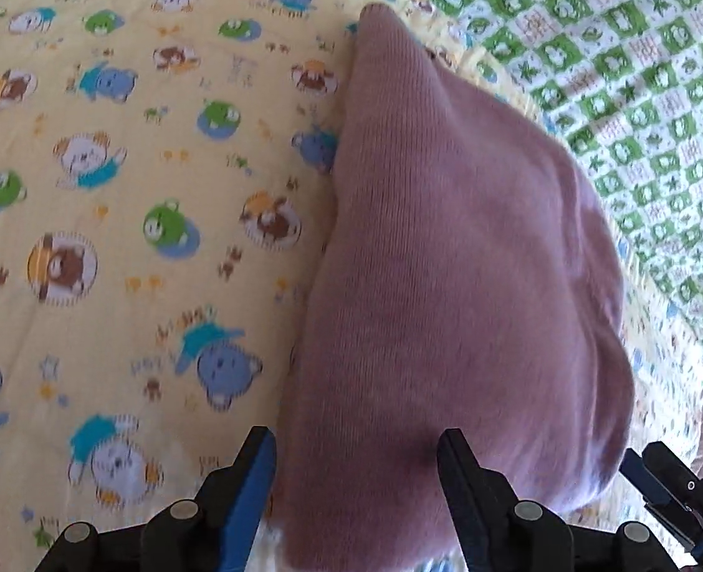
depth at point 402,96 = 157 mm
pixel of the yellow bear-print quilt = 53,229
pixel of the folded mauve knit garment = 445,316
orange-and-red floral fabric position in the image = Orange-and-red floral fabric not found
